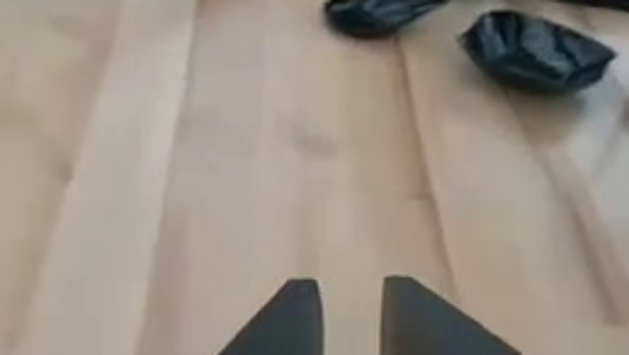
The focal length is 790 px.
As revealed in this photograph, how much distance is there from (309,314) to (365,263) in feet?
0.922

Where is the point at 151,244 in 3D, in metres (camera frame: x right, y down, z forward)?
(-0.074, 0.030, 0.355)

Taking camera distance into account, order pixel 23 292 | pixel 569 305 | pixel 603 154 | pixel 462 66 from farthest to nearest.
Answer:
1. pixel 462 66
2. pixel 603 154
3. pixel 569 305
4. pixel 23 292

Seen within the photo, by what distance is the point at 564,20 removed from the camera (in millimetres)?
609

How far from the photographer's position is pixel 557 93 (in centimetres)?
51.6

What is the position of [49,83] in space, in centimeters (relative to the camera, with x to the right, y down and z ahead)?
(-14.7, -5.2, 43.1)

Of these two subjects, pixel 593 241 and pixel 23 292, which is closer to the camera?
pixel 23 292

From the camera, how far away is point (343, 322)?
34.2 cm

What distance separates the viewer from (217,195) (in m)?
0.388

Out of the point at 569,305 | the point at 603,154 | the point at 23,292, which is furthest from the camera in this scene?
the point at 603,154

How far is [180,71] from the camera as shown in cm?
46.3

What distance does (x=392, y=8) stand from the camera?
543 millimetres

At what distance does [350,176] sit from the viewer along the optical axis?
1.376 feet

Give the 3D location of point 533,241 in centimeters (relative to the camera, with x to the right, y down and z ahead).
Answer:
(11.0, 3.3, 40.6)

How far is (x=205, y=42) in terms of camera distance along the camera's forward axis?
0.491 meters

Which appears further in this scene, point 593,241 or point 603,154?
point 603,154

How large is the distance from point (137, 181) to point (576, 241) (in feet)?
0.741

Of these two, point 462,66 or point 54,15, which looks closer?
point 54,15

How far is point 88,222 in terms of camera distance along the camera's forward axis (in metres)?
0.357

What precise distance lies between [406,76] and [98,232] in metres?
0.235

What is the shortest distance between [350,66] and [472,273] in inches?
6.96

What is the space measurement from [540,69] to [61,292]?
323 mm

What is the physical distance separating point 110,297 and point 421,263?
146mm
